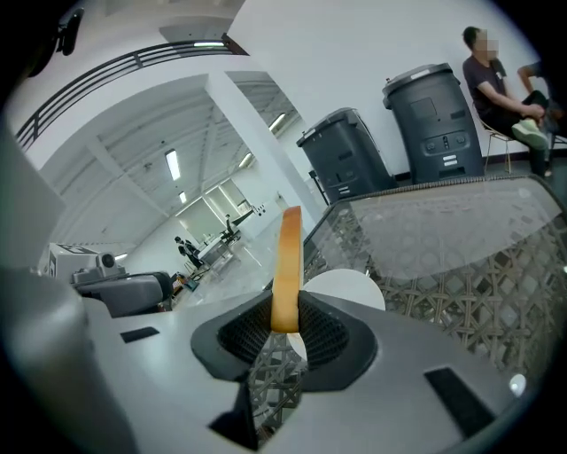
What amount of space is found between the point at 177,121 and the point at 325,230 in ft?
8.905

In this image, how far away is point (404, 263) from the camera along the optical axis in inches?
6.79

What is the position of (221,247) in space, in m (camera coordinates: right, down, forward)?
(-1.623, 0.540, 3.251)

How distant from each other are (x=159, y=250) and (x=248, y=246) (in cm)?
383.0

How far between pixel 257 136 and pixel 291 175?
1.797 feet

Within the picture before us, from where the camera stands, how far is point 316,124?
952mm

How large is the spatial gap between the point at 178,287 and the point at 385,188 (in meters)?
6.470

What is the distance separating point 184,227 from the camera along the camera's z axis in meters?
4.643

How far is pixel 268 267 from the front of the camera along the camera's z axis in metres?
2.375

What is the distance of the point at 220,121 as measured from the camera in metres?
2.084

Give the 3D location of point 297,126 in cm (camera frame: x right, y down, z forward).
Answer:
(43.8, -334.4, 384.5)

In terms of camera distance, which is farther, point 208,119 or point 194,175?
point 194,175

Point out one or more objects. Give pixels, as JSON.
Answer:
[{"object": "plate", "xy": [354, 287]}, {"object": "slice", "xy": [289, 256]}]

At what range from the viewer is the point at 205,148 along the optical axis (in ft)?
9.227

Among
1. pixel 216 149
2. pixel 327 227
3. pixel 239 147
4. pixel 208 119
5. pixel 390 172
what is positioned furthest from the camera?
pixel 239 147

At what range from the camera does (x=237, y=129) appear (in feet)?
4.241

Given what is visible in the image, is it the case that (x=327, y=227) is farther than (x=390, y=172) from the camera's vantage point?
No

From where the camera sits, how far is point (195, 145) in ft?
8.070
